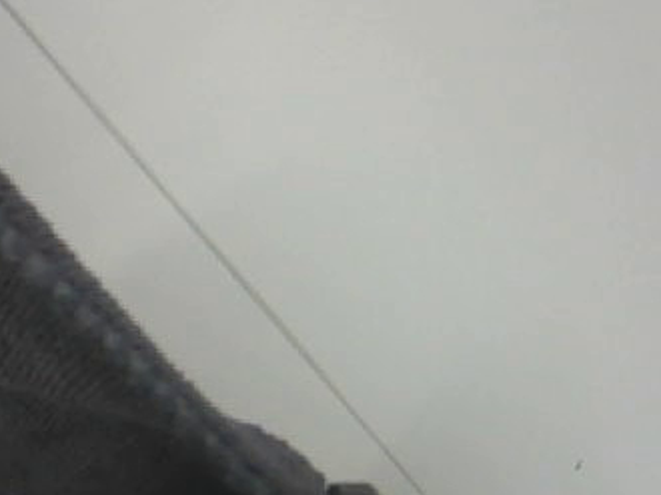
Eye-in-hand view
| viewer distance to the point at (609, 375) | 59.2 cm |
| camera range to the point at (553, 325) | 58.4 cm |
| the point at (327, 55) camera depth | 57.3 cm |
| estimated depth of the point at (305, 451) | 47.1 cm |
